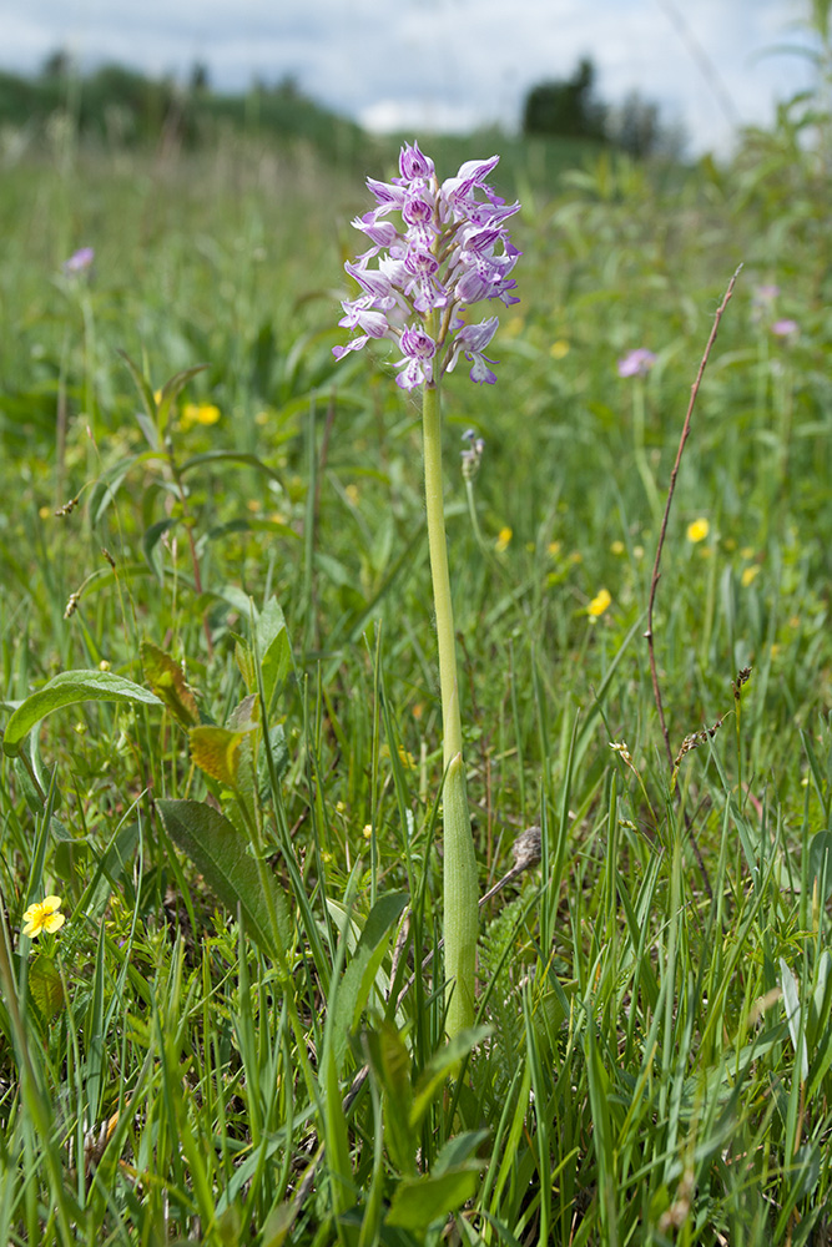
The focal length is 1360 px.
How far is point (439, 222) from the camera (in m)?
0.375
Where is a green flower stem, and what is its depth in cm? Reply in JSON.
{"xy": [452, 755], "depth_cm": 37.2}
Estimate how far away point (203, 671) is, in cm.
55.1
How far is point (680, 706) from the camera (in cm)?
59.7
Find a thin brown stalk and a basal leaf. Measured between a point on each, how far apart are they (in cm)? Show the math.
Thin brown stalk: at (659, 549), depth ~ 43.0 cm
Basal leaf: at (230, 871), depth ~ 39.5 cm
Gap in the image plane ~ 16.1 cm
Depth gap = 43.0 - 39.5 = 3.5 cm
Distance = sqrt(gap in the image plane**2 + depth gap**2) = sqrt(16.1**2 + 3.5**2) = 16.5 cm
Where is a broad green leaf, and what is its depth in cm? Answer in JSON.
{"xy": [364, 969], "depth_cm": 35.9}
